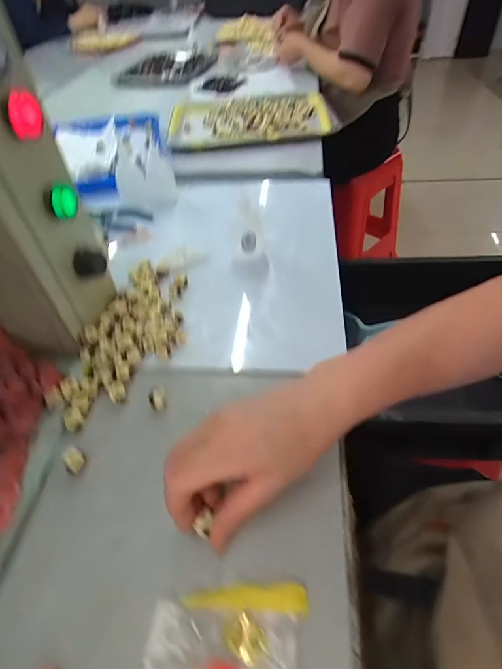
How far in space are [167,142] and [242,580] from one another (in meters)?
0.770

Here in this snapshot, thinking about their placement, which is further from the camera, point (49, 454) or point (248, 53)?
point (248, 53)

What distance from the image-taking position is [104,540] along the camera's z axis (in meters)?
0.271

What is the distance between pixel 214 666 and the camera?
0.224 m

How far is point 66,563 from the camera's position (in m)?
0.263

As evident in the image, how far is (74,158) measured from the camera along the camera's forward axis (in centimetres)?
77.2

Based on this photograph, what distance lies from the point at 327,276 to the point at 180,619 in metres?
0.369

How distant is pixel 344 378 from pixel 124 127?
79.0 centimetres

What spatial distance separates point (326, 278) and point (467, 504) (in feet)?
0.957

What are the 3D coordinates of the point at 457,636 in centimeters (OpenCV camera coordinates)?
(14.3, 20.9, 26.4)

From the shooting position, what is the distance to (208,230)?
1.875ft

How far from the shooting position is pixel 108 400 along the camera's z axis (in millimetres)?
354

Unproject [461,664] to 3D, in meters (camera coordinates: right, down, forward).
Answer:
(0.141, 0.221, 0.256)

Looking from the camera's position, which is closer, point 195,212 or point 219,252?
point 219,252

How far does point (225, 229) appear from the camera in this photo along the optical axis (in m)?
0.567

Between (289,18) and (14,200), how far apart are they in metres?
1.119

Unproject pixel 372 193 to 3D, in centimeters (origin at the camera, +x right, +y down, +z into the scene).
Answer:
(45.0, -52.6, 142.2)

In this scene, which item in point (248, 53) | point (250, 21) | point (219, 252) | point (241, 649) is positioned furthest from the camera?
point (250, 21)

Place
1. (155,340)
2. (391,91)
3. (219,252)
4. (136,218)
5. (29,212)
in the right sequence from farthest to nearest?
(391,91) > (136,218) > (219,252) > (155,340) > (29,212)

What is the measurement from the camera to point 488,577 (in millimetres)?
231

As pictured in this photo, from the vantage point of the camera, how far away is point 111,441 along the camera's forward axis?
0.324 metres

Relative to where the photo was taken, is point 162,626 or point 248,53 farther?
point 248,53

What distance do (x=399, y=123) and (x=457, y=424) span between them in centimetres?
102.3
